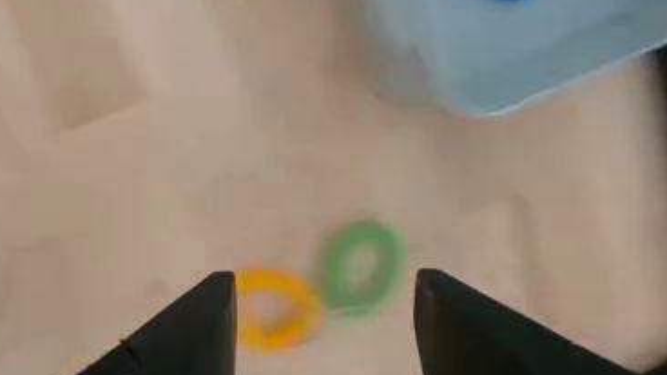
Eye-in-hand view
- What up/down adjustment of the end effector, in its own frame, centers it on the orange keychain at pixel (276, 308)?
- Down by 116 mm
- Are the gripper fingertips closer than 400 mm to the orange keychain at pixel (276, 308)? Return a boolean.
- True
